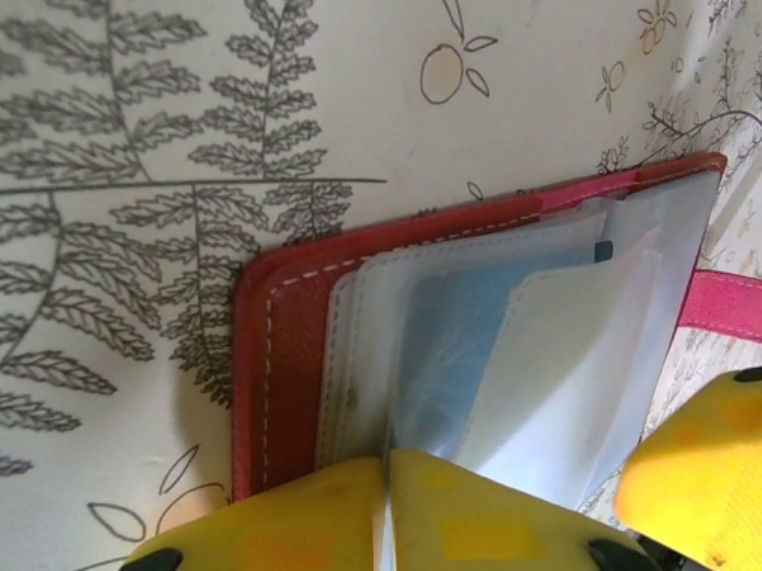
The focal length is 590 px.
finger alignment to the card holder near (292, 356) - 0.012 metres to the left and 0.029 metres up
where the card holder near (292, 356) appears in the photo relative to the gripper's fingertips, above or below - above
